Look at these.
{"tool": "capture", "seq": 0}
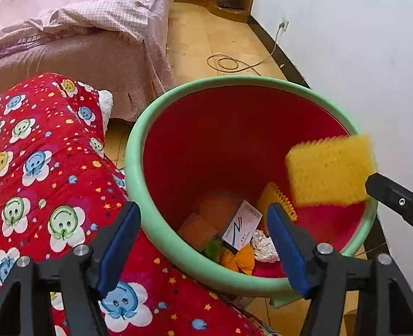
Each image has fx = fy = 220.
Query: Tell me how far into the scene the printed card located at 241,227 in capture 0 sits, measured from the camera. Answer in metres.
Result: About 0.372 metres
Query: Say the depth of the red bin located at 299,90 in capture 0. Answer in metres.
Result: About 0.249 metres
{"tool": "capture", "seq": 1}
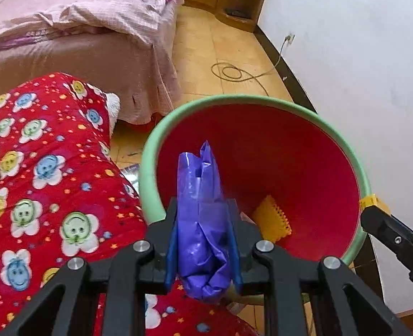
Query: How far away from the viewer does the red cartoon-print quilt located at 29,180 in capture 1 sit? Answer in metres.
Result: About 0.165 metres
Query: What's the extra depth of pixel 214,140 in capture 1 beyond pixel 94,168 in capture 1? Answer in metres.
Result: About 0.110 metres
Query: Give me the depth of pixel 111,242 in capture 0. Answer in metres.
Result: About 0.080 metres
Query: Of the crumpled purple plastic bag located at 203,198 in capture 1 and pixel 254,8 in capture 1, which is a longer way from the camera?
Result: Pixel 254,8 in capture 1
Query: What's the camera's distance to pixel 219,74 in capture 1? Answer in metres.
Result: About 1.372 metres
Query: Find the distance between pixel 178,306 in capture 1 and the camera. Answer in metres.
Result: About 0.136 metres
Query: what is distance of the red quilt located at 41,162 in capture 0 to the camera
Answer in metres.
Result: About 0.167 metres
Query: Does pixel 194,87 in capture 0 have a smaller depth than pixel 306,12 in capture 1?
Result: Yes
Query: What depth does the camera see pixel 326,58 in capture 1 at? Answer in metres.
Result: About 0.998 metres
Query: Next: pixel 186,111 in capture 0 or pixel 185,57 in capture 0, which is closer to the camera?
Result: Pixel 186,111 in capture 0
